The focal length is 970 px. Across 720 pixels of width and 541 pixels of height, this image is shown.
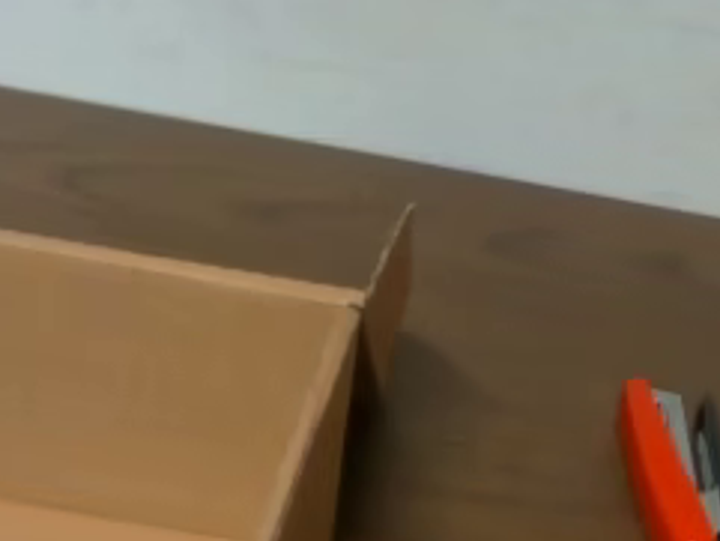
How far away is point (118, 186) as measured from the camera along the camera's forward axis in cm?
55.0

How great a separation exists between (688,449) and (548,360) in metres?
0.090

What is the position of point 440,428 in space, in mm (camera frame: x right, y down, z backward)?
(34, 64, -393)

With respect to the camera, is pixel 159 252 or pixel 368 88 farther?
pixel 368 88

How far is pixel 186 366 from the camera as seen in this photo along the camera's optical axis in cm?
30.3

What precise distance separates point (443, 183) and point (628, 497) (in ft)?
0.925

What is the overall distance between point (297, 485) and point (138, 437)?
109mm

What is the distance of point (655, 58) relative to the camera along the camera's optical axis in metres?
0.567

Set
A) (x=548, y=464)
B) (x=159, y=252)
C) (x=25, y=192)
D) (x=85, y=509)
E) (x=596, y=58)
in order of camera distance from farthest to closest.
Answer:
(x=596, y=58) > (x=25, y=192) > (x=159, y=252) > (x=548, y=464) > (x=85, y=509)

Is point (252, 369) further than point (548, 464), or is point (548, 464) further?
point (548, 464)

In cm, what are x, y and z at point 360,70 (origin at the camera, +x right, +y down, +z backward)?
(0.2, -12.2, -59.8)

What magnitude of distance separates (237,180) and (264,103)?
0.074 meters

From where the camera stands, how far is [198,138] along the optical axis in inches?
24.37

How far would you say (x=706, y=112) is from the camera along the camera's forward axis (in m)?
0.577

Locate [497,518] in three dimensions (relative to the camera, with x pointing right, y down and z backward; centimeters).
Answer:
(5.1, 9.1, -35.0)

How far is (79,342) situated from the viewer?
30.5 cm

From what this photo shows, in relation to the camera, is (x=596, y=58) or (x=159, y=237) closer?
(x=159, y=237)

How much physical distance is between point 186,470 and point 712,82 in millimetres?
405

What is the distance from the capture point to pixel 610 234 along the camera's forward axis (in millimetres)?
567

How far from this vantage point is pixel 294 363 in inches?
11.70

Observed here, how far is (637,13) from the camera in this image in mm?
557

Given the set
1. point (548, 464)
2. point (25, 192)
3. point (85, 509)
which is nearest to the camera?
point (85, 509)

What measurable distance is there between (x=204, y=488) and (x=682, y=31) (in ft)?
1.300
